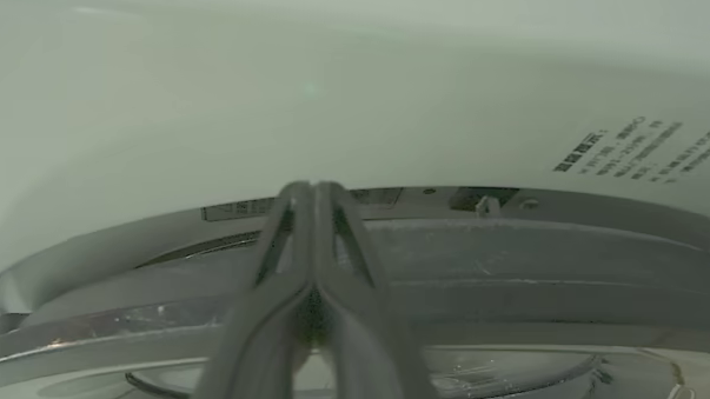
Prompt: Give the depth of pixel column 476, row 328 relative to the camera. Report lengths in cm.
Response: 15.1 cm

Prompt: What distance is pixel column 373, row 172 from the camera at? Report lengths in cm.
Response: 15.6 cm

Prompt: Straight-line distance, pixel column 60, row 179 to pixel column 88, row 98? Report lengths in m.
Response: 0.038 m

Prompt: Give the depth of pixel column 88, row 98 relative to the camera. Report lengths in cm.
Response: 12.9 cm

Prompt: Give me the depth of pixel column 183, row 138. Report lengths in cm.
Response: 14.3 cm

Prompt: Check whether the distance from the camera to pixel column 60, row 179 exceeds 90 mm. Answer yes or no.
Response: yes

